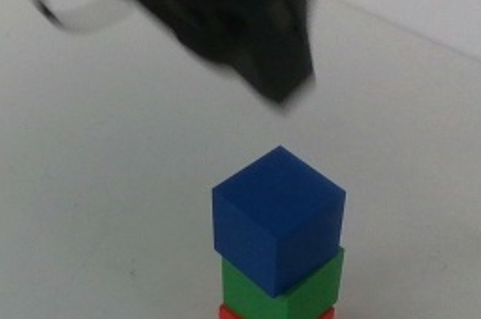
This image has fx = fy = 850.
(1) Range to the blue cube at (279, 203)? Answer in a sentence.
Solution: Looking through the camera, the blue cube at (279, 203) is about 0.428 m away.
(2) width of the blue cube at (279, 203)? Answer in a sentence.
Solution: Width-wise, the blue cube at (279, 203) comes in at 0.068 m.
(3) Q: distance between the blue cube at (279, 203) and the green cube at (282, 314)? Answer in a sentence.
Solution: The distance of the blue cube at (279, 203) from the green cube at (282, 314) is about 0.069 m.
